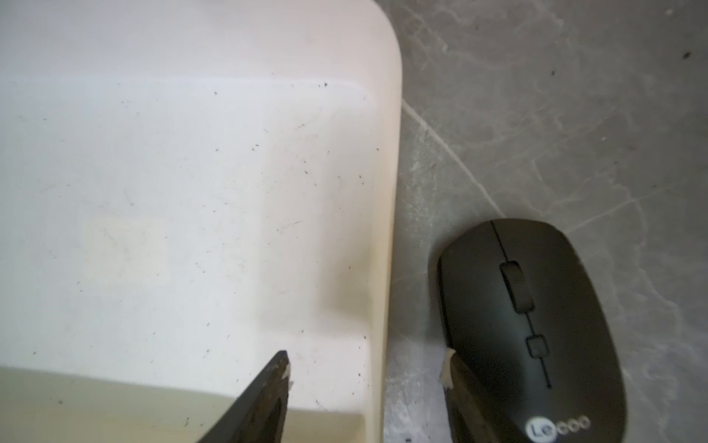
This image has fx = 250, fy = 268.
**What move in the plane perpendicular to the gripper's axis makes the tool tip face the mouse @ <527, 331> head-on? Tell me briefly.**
About 0.061 metres to the right and 0.015 metres up.

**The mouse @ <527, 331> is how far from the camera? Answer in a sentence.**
That's 0.090 metres.

